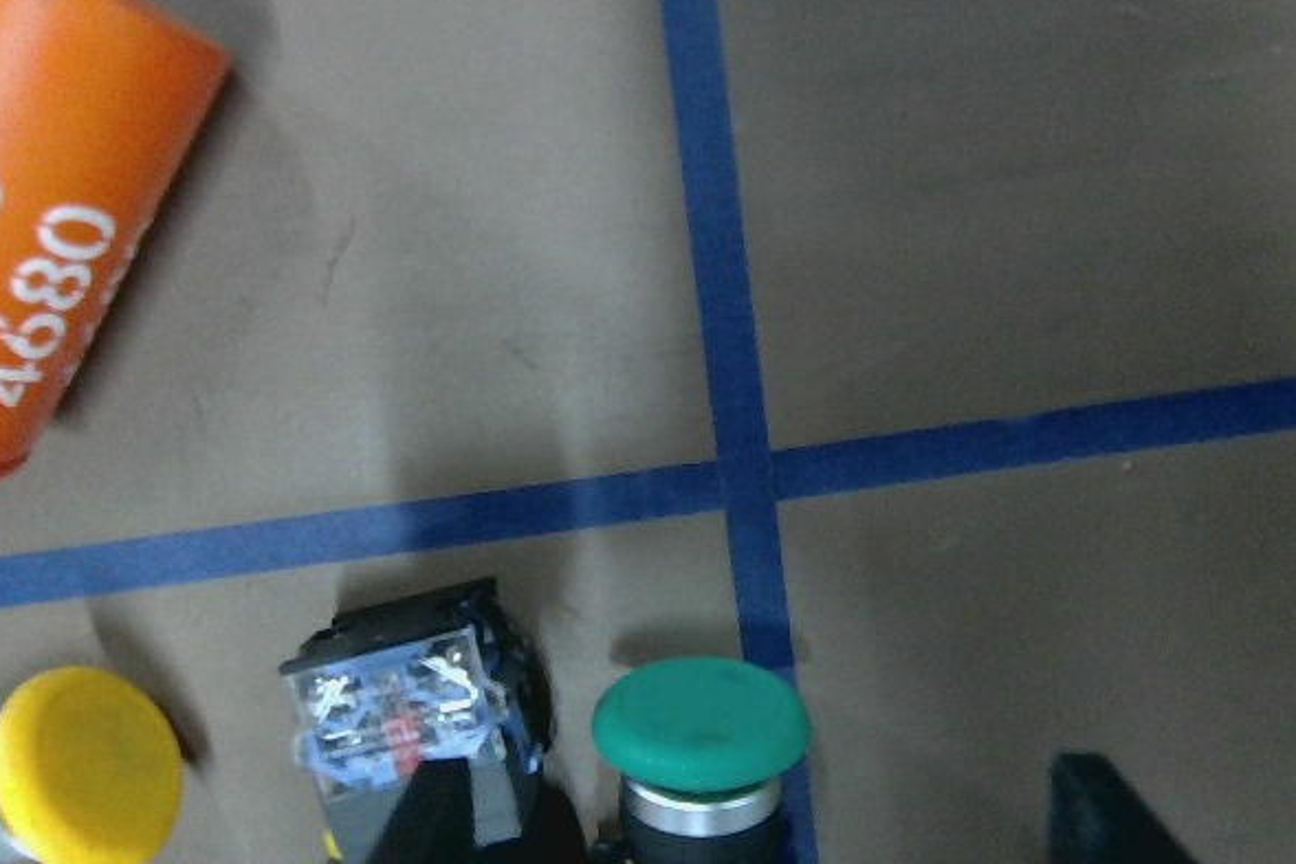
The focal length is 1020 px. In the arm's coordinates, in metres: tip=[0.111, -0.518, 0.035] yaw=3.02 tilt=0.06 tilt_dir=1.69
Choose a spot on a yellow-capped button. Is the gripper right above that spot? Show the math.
Yellow-capped button: at (82, 748)
Going straight down, the gripper lands at: (756, 719)
Error right in the picture ≈ -0.117 m
Error up in the picture ≈ -0.003 m
Picture right, in the arm's axes = (cos(yaw), sin(yaw)) = (cos(3.02), sin(3.02)) = (-0.993, 0.121)
Picture up, in the arm's axes = (-sin(yaw), cos(yaw)) = (-0.121, -0.993)
Move = error right * picture right + error up * picture up = -0.117 * (-0.993, 0.121) + (-0.003) * (-0.121, -0.993) = (0.117, -0.011) m
Target = tip + move = (0.111, -0.518) + (0.117, -0.011) = (0.228, -0.529) m
Length of the move = sqrt(0.117^2 + (-0.011)^2) = 0.118 m
Lined up (within 0.02 m)? 0.118 >= 0.02, so no
